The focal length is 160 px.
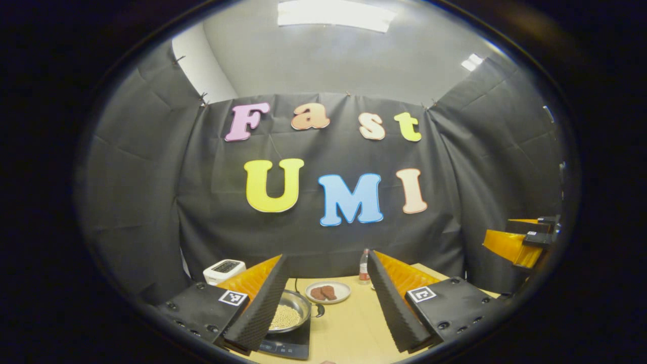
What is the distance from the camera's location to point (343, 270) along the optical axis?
32.65 inches

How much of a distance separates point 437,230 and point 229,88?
3561 mm

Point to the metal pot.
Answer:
(292, 313)

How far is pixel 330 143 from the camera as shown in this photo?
1.017 metres

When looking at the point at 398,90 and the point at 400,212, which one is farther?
the point at 398,90

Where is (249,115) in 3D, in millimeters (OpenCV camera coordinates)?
(-576, -615, 1058)

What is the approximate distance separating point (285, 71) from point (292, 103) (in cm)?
168.7

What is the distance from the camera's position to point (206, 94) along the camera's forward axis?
1118 mm

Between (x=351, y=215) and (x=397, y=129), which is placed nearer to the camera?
(x=351, y=215)

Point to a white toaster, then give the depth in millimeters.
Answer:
(224,271), 501 millimeters

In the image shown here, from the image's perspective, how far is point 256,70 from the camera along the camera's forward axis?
6.190ft

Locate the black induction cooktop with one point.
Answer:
(288, 345)

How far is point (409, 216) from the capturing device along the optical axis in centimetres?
92.3

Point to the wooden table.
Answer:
(353, 323)

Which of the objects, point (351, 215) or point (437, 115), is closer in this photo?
point (351, 215)

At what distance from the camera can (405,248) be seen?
33.79 inches

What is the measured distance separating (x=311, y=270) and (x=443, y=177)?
1.129 metres

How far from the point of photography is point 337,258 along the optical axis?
0.848 meters

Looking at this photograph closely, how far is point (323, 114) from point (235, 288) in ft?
3.975

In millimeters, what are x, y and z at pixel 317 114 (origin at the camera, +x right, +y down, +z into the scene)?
(-45, -588, 1082)

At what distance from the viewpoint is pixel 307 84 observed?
2.248 m
